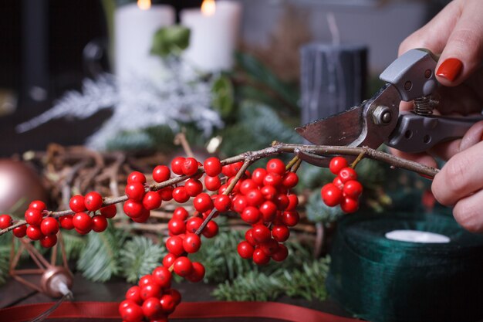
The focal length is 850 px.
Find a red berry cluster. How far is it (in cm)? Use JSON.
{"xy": [266, 211], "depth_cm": 50.4}
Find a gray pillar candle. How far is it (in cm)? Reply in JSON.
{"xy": [332, 79], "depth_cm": 83.6}
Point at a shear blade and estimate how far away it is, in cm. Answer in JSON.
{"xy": [335, 128], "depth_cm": 56.8}
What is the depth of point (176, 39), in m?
1.046
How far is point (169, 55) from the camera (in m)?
1.061
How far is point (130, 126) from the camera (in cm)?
97.2
